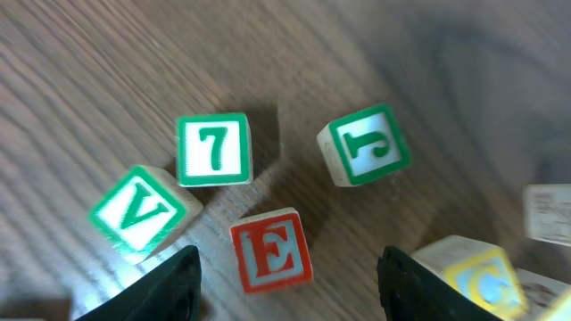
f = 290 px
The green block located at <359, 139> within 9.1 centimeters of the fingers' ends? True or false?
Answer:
true
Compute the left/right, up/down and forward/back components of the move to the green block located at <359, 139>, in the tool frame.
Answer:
3.3 centimeters to the right, then 2.4 centimeters up, then 4.8 centimeters forward
